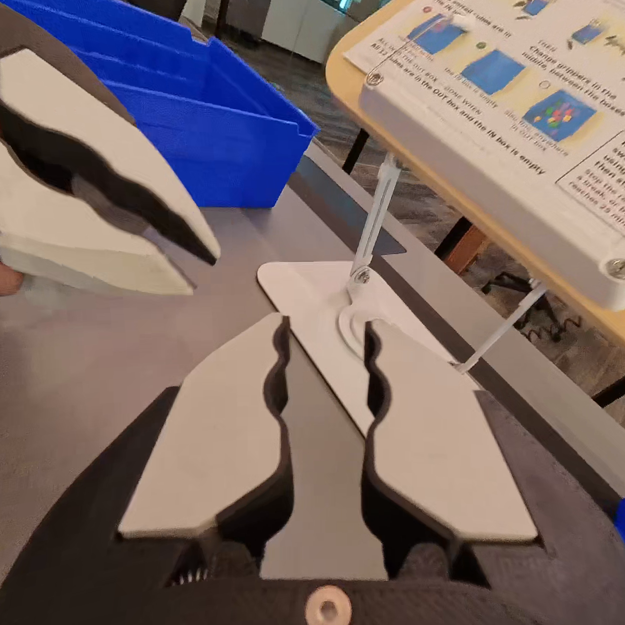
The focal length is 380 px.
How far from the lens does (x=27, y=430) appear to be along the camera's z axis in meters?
0.189

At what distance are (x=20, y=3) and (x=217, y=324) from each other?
13.72 inches

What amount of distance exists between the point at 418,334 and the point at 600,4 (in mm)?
277

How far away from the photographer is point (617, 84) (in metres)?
0.243

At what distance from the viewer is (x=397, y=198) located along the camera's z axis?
11.524ft

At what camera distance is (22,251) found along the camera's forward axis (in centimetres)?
11.8

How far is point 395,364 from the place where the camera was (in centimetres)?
10.1

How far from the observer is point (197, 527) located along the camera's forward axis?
0.202 ft

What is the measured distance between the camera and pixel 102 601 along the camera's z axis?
0.052 metres

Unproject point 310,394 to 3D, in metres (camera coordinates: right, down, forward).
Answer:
(0.000, 0.064, 0.280)

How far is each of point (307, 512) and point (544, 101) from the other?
0.295m

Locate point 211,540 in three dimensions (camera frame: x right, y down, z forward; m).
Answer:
(-0.016, 0.038, 0.060)

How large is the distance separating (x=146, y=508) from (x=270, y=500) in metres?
0.021

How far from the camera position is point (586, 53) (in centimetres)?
25.8

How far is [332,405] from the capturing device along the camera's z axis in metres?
0.281

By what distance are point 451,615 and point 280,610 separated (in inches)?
0.88

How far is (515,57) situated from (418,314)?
243 millimetres

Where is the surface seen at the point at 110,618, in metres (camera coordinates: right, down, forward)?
(-0.028, 0.043, 0.050)
